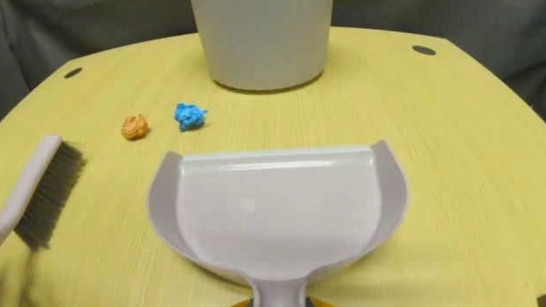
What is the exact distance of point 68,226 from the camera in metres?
0.213

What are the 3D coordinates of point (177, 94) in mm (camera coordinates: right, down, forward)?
(-138, -100, 380)

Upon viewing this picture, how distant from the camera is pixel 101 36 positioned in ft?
2.224

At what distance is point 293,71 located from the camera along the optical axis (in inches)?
13.70

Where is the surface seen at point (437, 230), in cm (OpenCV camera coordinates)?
(13.6, 6.9, 19.3)

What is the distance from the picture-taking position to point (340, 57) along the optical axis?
17.84 inches

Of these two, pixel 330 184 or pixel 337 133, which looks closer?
pixel 330 184

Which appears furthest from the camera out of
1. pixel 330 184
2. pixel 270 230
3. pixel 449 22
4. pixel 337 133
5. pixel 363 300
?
pixel 449 22

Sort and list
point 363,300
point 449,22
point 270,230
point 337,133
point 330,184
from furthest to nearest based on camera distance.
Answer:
point 449,22 > point 337,133 > point 330,184 > point 270,230 > point 363,300

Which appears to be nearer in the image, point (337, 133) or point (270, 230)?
point (270, 230)

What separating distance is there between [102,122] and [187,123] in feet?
0.501

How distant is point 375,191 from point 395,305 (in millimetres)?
101

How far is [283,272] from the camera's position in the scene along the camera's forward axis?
163 mm

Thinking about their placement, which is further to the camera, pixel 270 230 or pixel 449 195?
pixel 449 195

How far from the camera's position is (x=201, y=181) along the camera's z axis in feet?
0.761

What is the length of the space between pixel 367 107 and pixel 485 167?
0.167 m

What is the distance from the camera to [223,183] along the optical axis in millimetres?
228

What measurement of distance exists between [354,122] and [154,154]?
0.226 metres

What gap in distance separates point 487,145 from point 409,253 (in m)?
0.212

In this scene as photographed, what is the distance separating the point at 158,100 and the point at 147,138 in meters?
0.096

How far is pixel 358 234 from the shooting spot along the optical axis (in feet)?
0.592

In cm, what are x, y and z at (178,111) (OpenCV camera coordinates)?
(-10.8, -5.6, 30.2)

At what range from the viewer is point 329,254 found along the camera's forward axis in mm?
172
